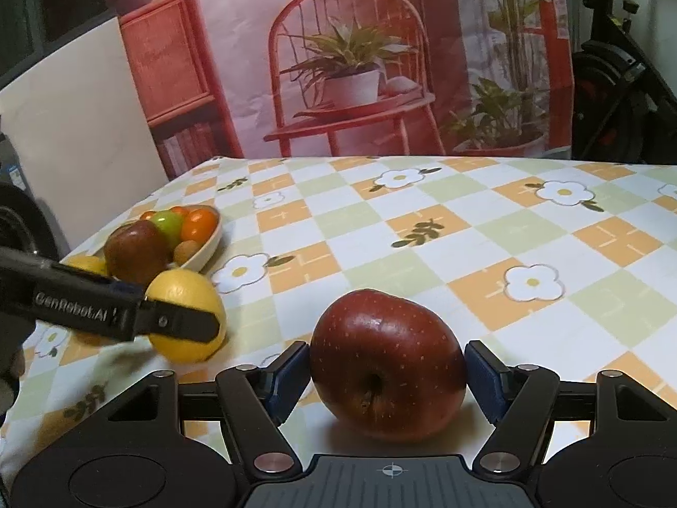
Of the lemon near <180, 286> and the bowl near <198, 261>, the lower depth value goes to the lemon.
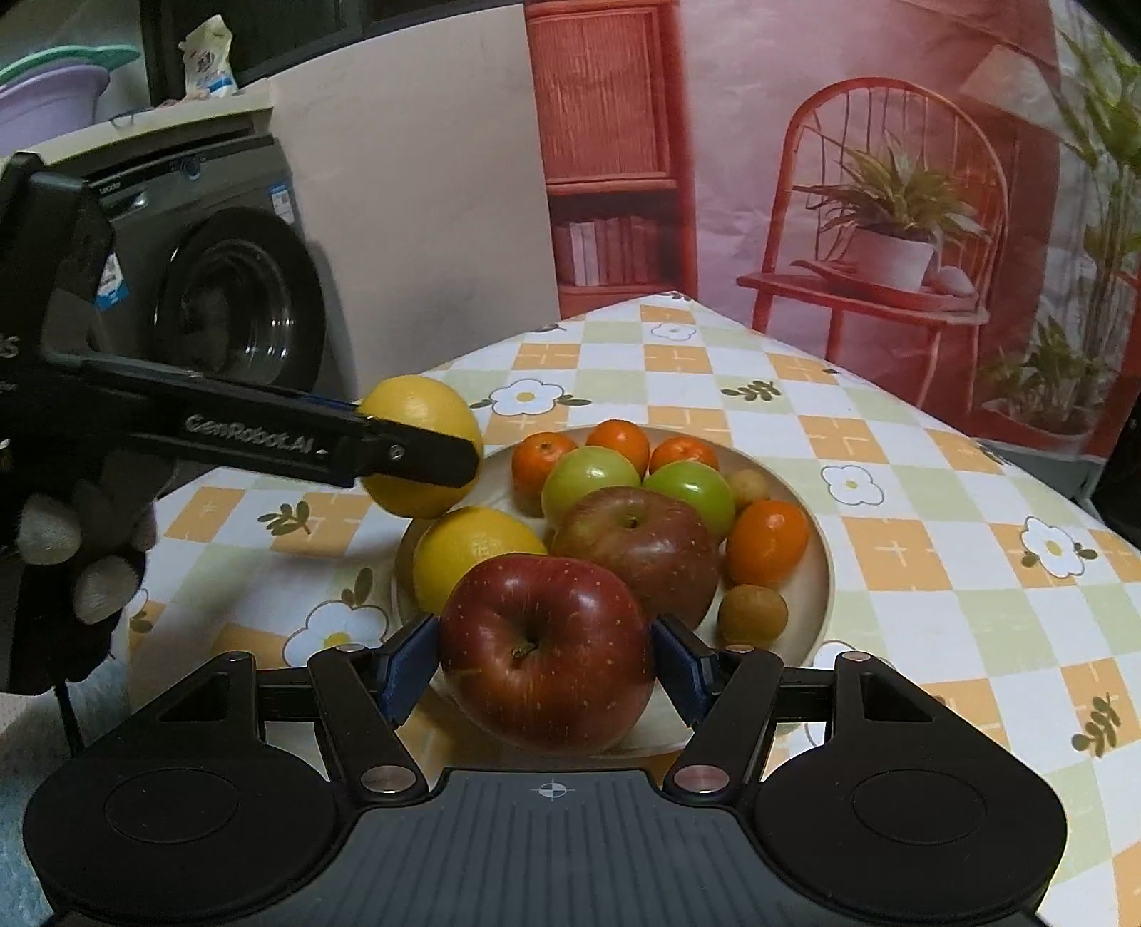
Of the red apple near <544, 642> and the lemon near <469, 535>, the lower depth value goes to the red apple.
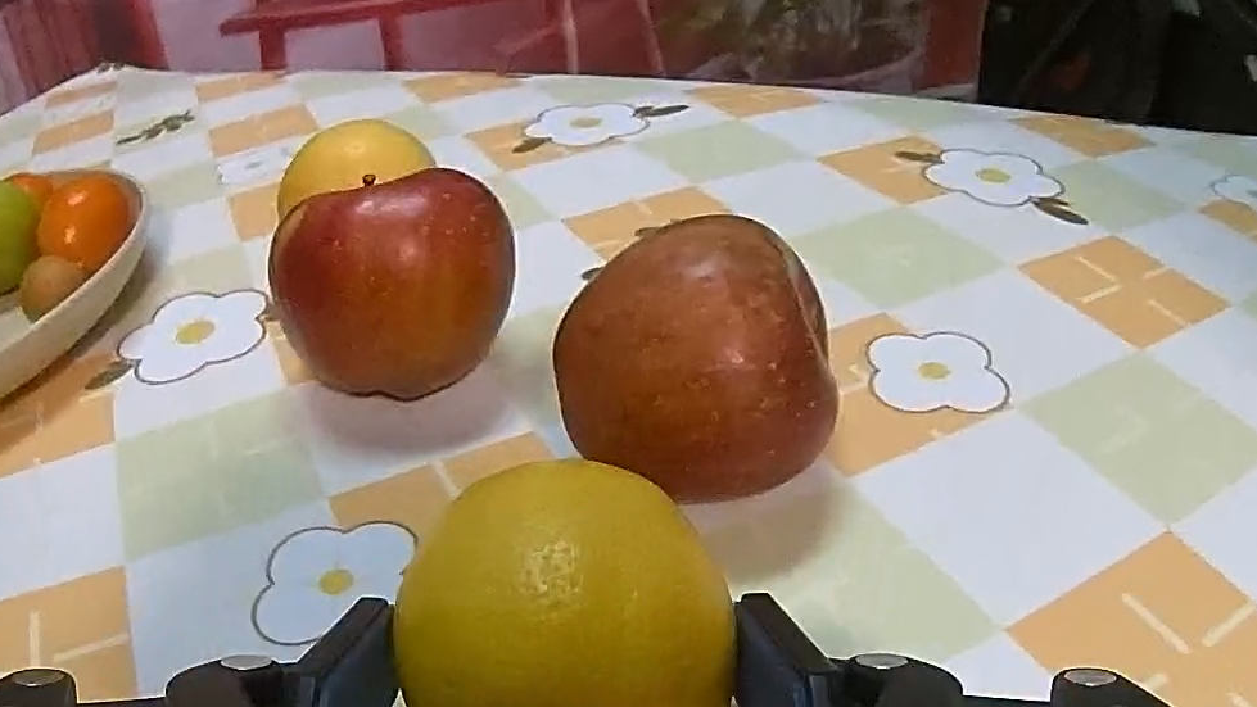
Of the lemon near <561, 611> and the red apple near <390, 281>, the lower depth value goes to the lemon.
